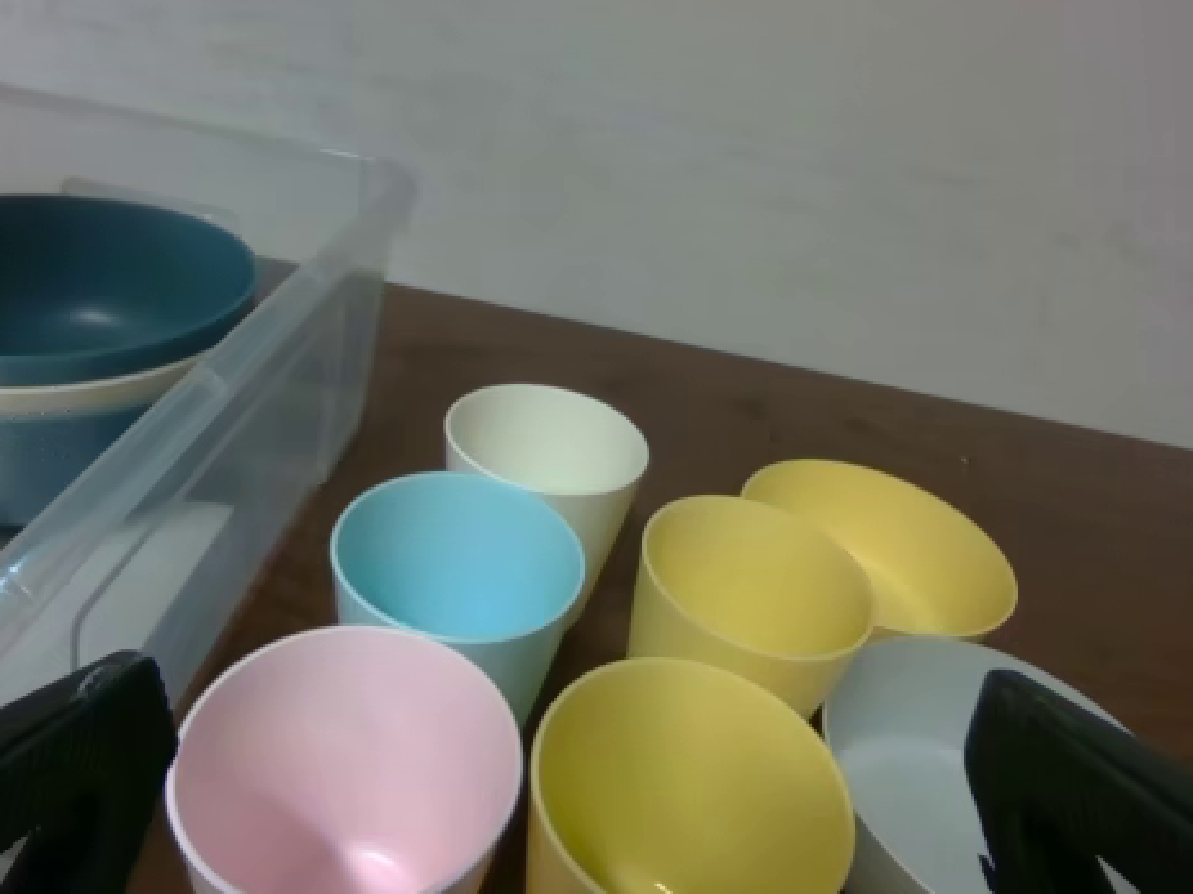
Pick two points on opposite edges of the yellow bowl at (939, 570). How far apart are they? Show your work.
Real span ≈ 10.7 cm
Edge pixels: (811, 459), (980, 635)
Span in pixels = √((980 − 811)² + (635 − 459)²) = 244 px
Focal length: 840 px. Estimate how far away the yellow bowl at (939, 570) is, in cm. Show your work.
Distance = focal length × real span ÷ span in pixels = 840 × 10.7 ÷ 244 = 36.8 cm
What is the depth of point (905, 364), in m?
0.602
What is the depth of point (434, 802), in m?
0.232
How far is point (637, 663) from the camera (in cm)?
22.3
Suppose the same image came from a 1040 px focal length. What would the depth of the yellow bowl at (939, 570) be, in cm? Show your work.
Distance = focal length × real span ÷ span in pixels = 1040 × 10.7 ÷ 244 = 45.6 cm
